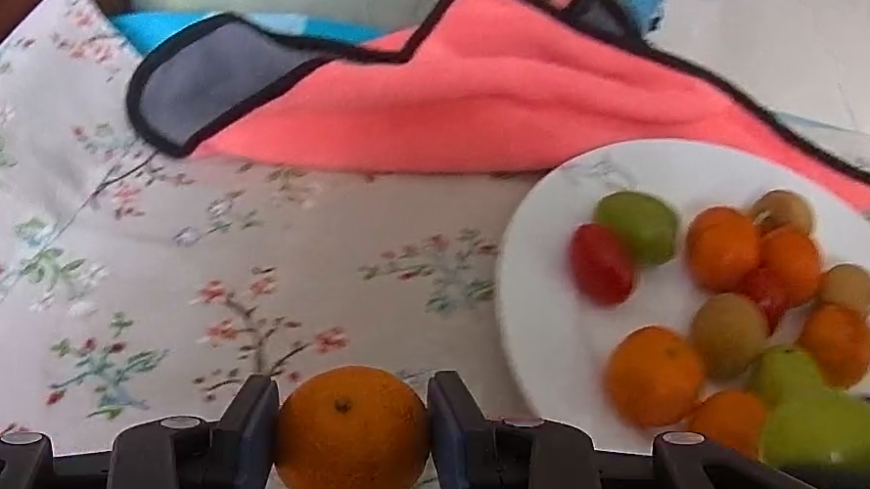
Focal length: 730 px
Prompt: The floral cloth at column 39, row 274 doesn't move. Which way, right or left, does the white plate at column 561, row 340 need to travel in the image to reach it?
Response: left

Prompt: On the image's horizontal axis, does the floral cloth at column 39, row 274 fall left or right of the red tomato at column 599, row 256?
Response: left

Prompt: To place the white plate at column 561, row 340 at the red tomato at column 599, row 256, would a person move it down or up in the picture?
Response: up

